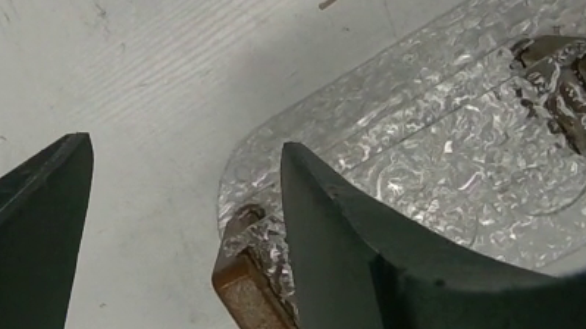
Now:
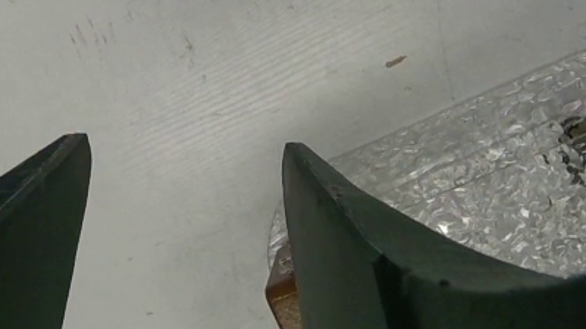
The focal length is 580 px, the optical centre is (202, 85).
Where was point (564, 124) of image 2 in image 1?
[514, 48]
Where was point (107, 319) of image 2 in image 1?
hidden
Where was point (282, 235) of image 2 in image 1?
[231, 205]
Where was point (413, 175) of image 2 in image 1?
[361, 123]
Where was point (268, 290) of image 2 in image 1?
[214, 277]
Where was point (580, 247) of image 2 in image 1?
[541, 176]
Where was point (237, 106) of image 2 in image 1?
[163, 73]
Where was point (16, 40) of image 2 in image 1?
out of view
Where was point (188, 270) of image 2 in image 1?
[137, 255]
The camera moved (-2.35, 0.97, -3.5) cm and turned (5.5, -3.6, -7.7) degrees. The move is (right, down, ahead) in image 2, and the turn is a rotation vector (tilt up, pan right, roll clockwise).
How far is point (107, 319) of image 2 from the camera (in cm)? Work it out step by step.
Match in image 1: hidden, so can't triangulate
Depth by eye ≈ 37.3 cm
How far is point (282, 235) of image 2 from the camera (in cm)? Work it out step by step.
Match in image 1: (231, 205)
Lens distortion: small
Corrected for the turn = (231, 205) rotated by (-5.5, 3.6, 7.7) degrees = (248, 270)
Parallax in y = 270 - 235 = 35 px
Pixels from centre = 270 - 85 = 185 px
Depth = (focal length × move down - pixels from centre × move ahead) / parallax = (580 × 0.97 - 185 × (-3.5)) / 35 = (562.6 - (-647.5)) / 35 = 1210.1 / 35 = 34.6 cm
